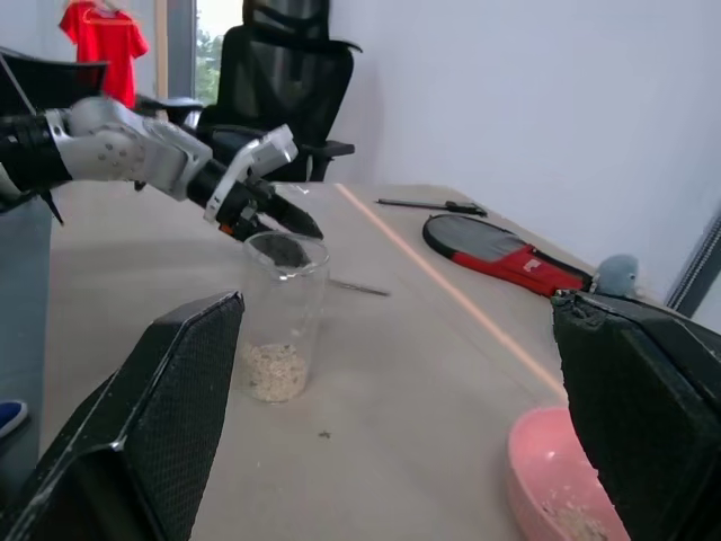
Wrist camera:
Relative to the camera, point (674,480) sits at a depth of 2.4 inches.
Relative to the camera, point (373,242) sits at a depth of 27.0 inches.
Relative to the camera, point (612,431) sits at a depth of 3.0 inches.
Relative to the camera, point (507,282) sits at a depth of 24.9 inches.
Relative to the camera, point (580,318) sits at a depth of 3.4 inches.
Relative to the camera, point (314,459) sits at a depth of 12.5 inches.
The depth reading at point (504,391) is 16.5 inches.
